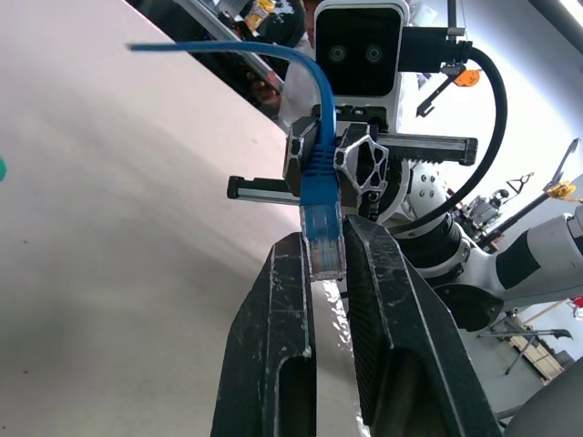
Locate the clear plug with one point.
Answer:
(325, 250)

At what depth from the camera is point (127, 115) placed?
0.303 metres

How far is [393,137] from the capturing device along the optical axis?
0.538 ft

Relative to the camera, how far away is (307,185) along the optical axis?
0.100 metres

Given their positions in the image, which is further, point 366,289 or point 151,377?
point 151,377

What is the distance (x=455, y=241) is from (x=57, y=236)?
282mm

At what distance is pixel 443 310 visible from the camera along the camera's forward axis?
0.209 feet

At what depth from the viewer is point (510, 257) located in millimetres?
306

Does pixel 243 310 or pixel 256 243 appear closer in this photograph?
pixel 243 310

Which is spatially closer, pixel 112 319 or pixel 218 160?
pixel 112 319

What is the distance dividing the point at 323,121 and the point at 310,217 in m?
0.031

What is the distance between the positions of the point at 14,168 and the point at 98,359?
114mm

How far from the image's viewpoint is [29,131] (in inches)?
8.32

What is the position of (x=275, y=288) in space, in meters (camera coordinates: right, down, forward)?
(-0.003, 0.013, 0.070)

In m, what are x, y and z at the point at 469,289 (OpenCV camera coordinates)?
(0.156, 0.061, 0.312)

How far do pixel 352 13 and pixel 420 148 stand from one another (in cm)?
6.6

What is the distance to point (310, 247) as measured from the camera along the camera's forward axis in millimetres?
90

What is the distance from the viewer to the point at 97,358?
0.481ft
